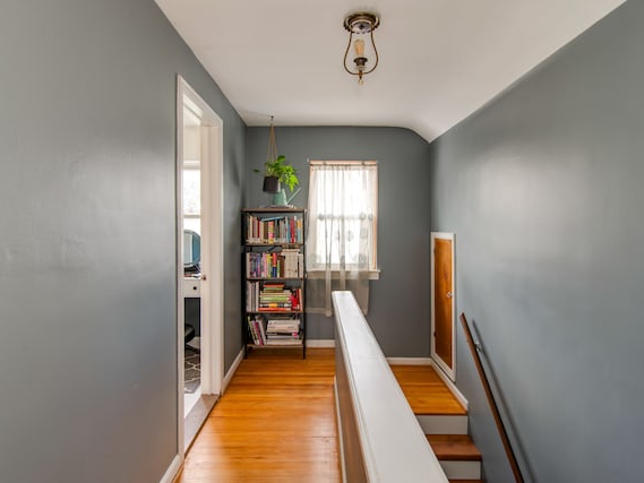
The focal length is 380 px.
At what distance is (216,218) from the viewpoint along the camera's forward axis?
318cm

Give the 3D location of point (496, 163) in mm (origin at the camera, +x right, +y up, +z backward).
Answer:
(1221, 547, -2664)

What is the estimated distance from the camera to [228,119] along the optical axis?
11.2 ft

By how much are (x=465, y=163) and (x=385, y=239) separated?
4.39 ft

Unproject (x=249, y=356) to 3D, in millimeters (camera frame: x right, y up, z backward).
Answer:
(-794, -1266, -4167)

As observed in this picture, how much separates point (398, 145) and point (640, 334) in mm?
3243

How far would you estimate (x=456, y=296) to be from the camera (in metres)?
3.50

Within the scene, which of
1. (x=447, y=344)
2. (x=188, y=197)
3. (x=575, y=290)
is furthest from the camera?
(x=188, y=197)

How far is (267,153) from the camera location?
4292 mm

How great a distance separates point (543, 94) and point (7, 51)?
2276 millimetres

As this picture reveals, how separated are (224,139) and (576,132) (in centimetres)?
258

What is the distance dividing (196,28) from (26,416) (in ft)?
6.66

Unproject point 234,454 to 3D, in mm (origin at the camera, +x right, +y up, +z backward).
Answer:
(-556, -1358, -2425)

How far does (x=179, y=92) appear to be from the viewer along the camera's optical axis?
7.19 feet

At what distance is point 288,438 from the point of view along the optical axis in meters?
2.60

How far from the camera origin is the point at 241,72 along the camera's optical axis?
2819 mm

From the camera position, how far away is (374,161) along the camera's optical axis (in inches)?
169

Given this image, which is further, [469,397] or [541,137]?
[469,397]

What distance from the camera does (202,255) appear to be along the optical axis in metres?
3.17

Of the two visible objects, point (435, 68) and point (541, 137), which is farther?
point (435, 68)

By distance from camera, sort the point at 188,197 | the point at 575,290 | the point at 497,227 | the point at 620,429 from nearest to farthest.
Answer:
1. the point at 620,429
2. the point at 575,290
3. the point at 497,227
4. the point at 188,197

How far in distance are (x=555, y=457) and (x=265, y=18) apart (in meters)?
2.74

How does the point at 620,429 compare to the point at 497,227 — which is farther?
the point at 497,227
